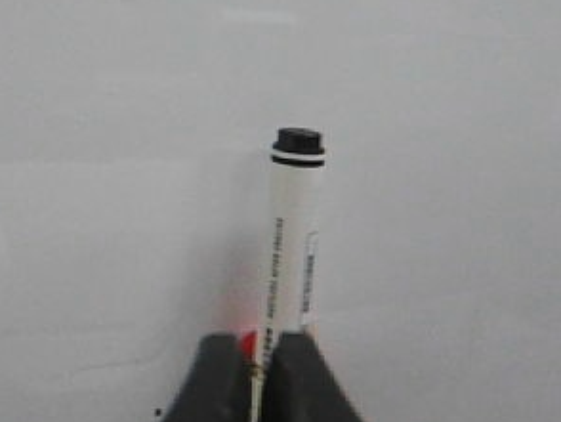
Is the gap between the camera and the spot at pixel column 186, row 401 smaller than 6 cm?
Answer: No.
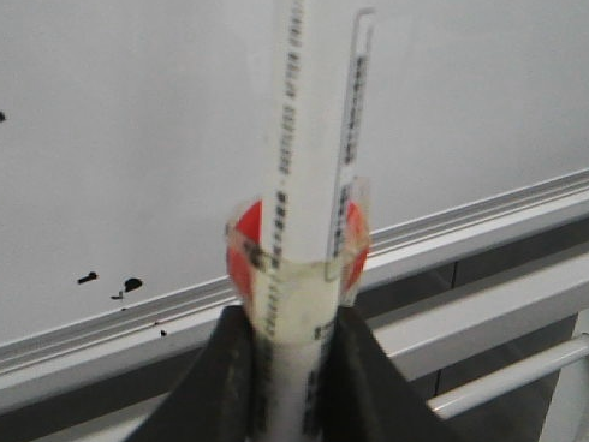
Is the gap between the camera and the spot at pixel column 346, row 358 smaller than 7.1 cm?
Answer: No.
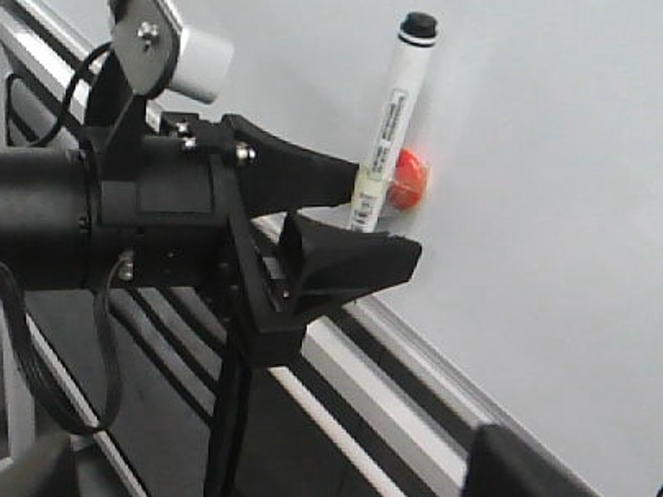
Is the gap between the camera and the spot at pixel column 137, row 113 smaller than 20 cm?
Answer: No.
